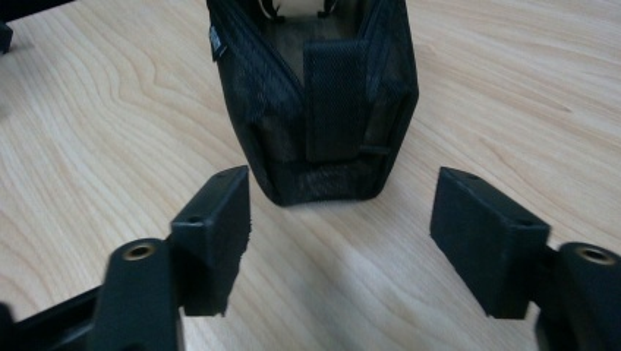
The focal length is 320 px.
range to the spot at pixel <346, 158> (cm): 12
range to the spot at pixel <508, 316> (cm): 7
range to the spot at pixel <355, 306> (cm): 13
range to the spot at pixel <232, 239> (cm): 8
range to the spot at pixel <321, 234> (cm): 15
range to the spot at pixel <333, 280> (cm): 13
